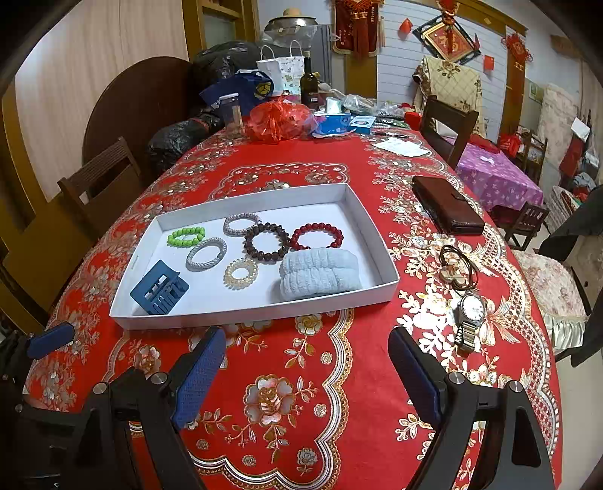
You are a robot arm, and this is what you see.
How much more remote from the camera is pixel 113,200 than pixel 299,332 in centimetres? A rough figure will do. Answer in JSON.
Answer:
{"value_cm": 45}
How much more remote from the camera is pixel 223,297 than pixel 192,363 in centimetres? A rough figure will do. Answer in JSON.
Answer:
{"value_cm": 18}
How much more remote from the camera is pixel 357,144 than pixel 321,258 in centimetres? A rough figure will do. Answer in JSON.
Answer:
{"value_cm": 37}
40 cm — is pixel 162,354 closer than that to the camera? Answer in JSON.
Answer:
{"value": true}
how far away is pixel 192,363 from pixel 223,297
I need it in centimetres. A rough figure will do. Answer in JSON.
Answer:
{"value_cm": 18}
